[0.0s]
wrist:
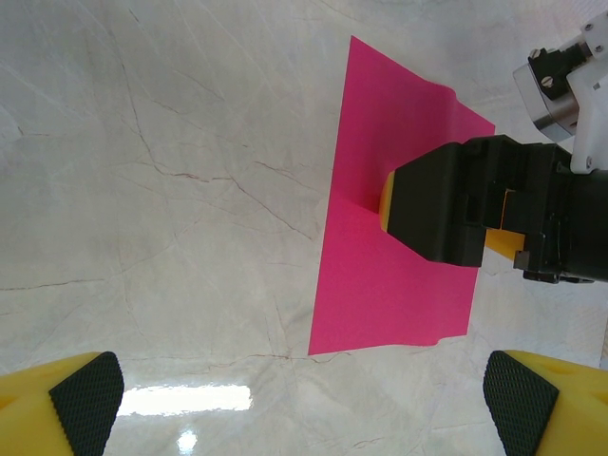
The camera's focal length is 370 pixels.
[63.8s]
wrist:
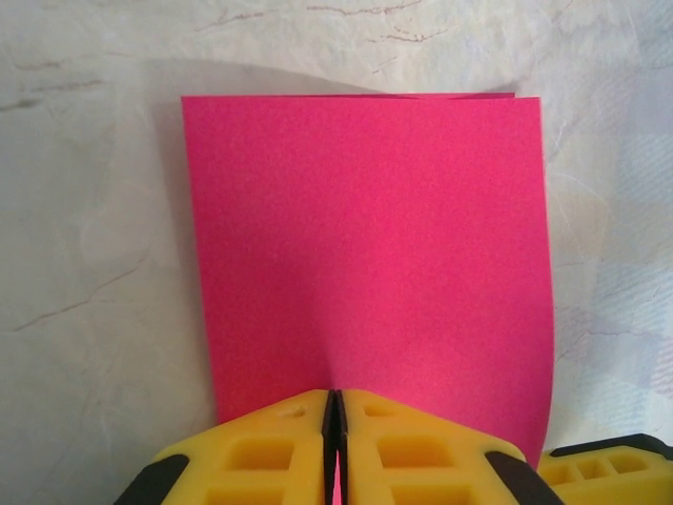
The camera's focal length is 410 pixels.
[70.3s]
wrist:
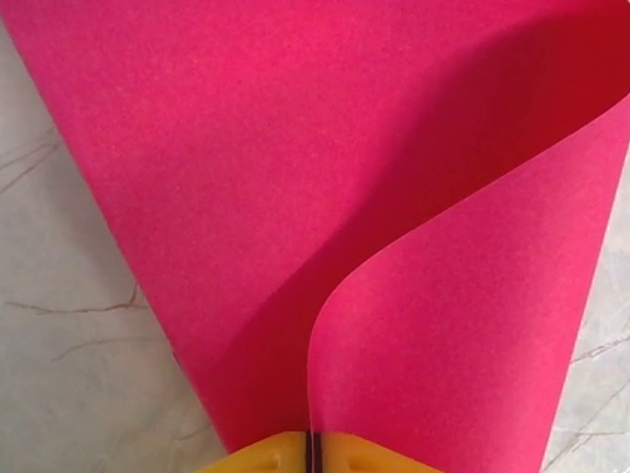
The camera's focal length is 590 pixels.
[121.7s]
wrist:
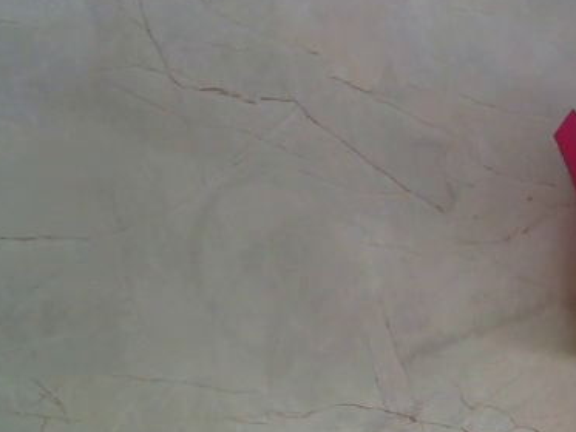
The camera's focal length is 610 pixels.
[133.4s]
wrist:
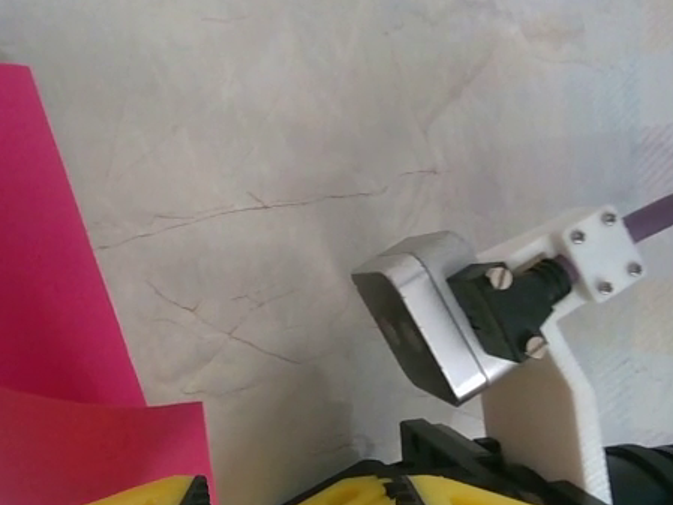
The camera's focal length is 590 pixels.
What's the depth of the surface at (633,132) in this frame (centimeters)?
It's roughly 45.8 centimetres from the lens.
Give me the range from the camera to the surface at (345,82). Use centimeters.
I'd say 20.7 centimetres.
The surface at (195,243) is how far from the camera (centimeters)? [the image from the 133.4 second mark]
Roughly 15.8 centimetres.
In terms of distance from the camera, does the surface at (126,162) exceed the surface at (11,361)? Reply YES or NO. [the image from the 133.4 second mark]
YES.
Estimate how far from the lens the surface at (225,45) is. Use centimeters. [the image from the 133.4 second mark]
It's 16.7 centimetres away.
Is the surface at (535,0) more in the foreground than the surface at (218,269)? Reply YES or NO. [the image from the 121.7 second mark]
NO.
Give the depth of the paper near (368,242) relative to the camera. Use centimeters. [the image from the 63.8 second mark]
Roughly 9.2 centimetres.
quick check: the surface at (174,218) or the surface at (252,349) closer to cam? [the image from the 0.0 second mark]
Pretty sure it's the surface at (174,218).
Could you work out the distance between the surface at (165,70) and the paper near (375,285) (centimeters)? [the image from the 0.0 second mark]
Looks like 17.7 centimetres.
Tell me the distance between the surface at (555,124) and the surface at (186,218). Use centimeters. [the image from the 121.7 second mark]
Roughly 14.2 centimetres.
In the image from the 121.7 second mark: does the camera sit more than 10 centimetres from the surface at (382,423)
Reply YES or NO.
YES.
